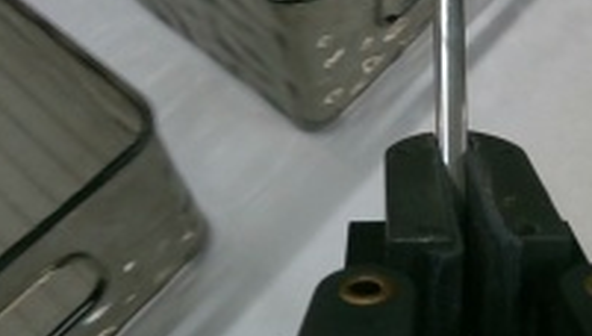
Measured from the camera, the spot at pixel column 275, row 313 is 21 cm away.
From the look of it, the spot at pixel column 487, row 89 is 24 cm from the camera.
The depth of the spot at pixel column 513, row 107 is 23 cm.
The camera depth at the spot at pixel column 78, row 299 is 21 cm.
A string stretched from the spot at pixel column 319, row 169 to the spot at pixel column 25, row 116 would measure 11 cm.
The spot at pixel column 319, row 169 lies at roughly 23 cm from the camera.
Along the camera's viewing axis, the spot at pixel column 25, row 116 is 25 cm out.
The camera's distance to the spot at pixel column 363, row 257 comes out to 9 cm.
